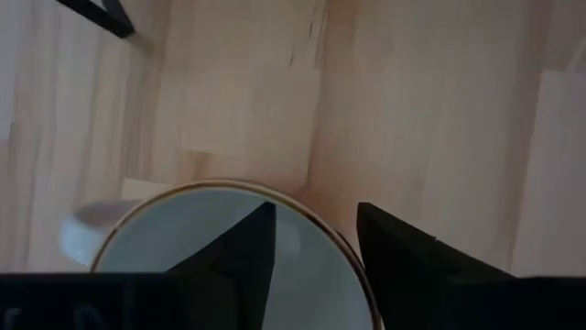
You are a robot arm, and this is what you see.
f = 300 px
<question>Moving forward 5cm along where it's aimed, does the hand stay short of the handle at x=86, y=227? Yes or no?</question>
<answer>Yes.</answer>
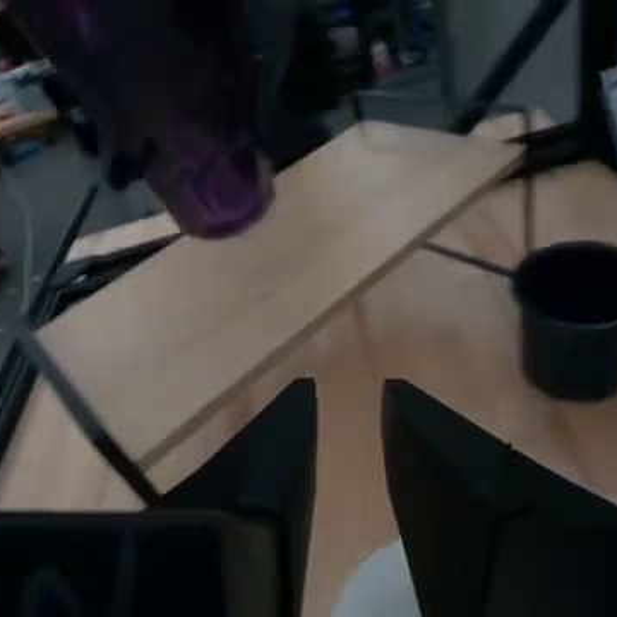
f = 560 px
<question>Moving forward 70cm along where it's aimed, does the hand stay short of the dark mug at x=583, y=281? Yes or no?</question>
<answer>No.</answer>
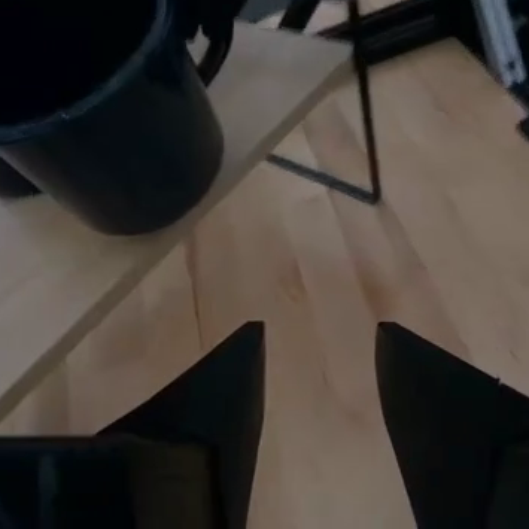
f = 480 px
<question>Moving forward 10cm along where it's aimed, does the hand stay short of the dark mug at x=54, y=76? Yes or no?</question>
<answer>Yes.</answer>
